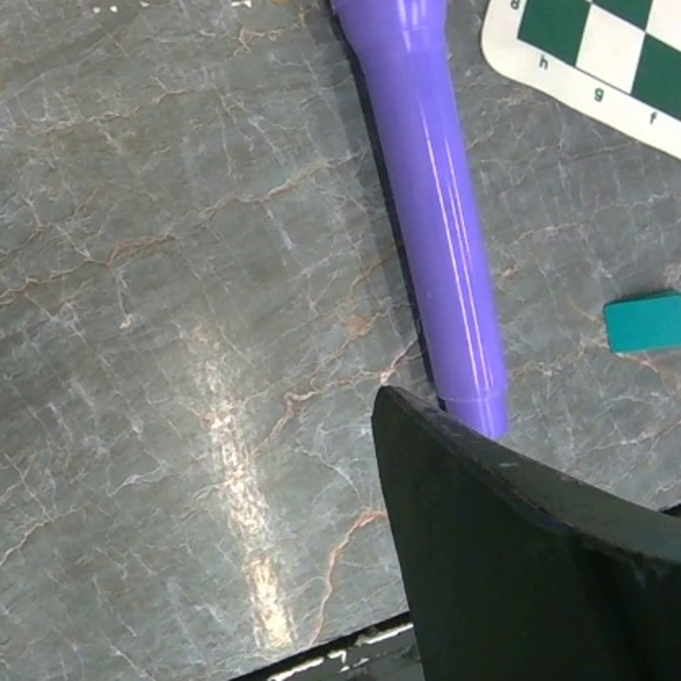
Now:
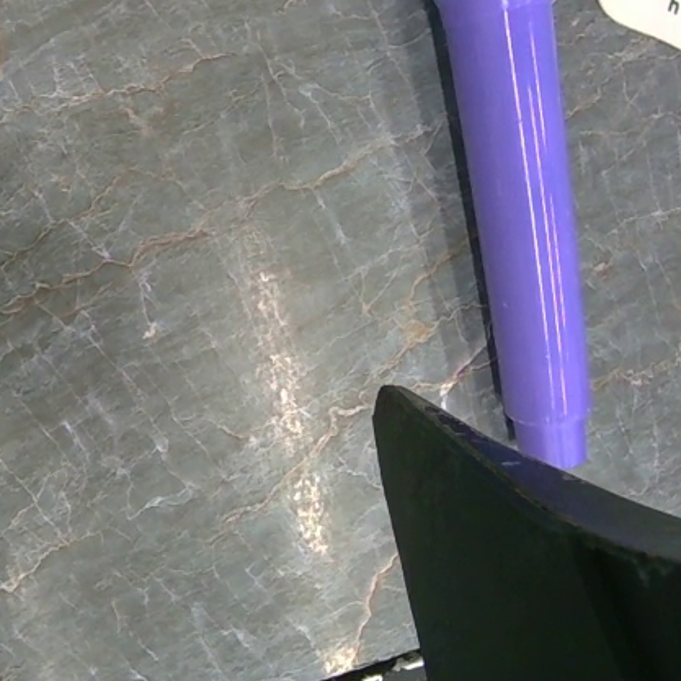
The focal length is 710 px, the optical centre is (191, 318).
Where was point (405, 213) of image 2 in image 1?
[341, 224]
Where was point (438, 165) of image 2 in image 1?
[366, 185]
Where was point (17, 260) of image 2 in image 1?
[9, 258]
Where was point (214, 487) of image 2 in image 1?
[185, 466]
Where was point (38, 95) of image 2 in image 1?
[30, 119]
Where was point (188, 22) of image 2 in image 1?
[155, 64]
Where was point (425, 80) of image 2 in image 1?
[351, 116]
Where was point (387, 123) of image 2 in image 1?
[322, 149]
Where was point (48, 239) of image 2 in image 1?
[37, 240]
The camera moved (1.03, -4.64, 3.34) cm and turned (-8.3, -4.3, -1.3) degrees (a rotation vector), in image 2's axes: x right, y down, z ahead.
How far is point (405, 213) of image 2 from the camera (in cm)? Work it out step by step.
Match in image 1: (341, 224)
Lens distortion: small
Corrected for the turn = (341, 224) rotated by (8.3, 4.3, 1.3) degrees = (407, 118)
Shift in y = 118 - 213 = -95 px
Pixels from centre = 118 - 318 = -200 px
Depth = (focal length * move down - pixels from centre * move ahead) / shift = (710 * (-4.64) - (-200) * 3.34) / (-95) = (-3294.4 - (-668)) / (-95) = -2626.4 / (-95) = 27.6 cm
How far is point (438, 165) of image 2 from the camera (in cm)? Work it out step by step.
Match in image 1: (366, 185)
Lens distortion: small
Corrected for the turn = (366, 185) rotated by (8.3, 4.3, 1.3) degrees = (436, 75)
Shift in y = 75 - 165 = -90 px
Pixels from centre = 75 - 318 = -243 px
Depth = (focal length * move down - pixels from centre * move ahead) / shift = (710 * (-4.64) - (-243) * 3.34) / (-90) = (-3294.4 - (-811.62)) / (-90) = -2482.78 / (-90) = 27.6 cm
